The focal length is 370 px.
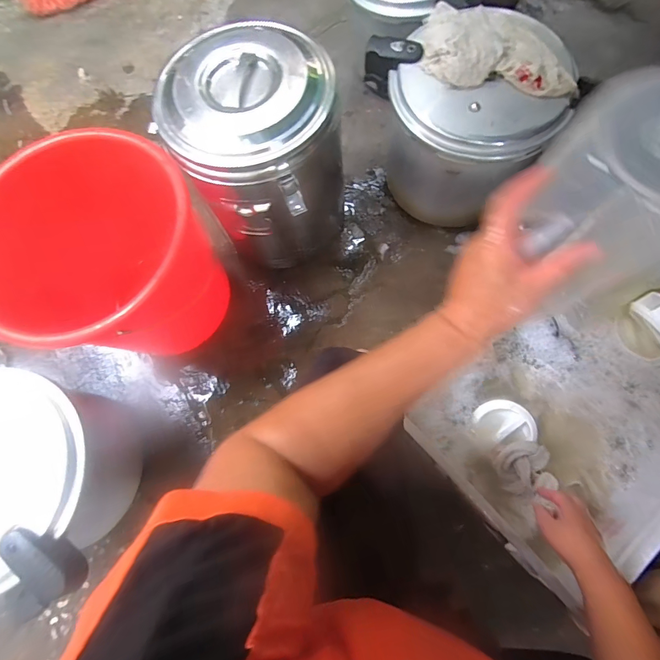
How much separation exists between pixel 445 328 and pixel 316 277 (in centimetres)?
64.8

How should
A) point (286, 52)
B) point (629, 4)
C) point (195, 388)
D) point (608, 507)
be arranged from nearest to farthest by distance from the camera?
point (286, 52) → point (608, 507) → point (195, 388) → point (629, 4)

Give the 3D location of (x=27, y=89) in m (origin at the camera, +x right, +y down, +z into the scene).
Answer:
(-0.941, -0.749, 1.162)

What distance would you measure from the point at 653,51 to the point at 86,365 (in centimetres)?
171.4

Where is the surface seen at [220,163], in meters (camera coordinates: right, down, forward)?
(-0.185, -0.282, 0.632)

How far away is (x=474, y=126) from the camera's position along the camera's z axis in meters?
0.66

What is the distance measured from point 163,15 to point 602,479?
177.0 cm

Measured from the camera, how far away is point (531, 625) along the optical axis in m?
0.72

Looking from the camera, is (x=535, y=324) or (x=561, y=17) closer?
(x=535, y=324)

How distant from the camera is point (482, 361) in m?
0.78

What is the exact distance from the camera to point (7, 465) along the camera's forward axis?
0.64 m

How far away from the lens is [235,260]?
0.94 meters

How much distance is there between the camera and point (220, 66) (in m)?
0.63

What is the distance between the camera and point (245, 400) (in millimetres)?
879

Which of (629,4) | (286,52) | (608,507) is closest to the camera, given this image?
(286,52)

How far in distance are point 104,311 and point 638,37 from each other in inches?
62.20

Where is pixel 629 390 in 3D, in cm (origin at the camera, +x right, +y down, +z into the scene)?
(61.6, 12.5, 76.5)

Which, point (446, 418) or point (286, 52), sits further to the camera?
point (446, 418)

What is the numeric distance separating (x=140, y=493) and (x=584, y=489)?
894 mm

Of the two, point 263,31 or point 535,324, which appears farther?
point 535,324

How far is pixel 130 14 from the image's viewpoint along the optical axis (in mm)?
1225

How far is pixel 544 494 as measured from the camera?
0.59 metres

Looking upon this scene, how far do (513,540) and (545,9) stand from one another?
147.2cm
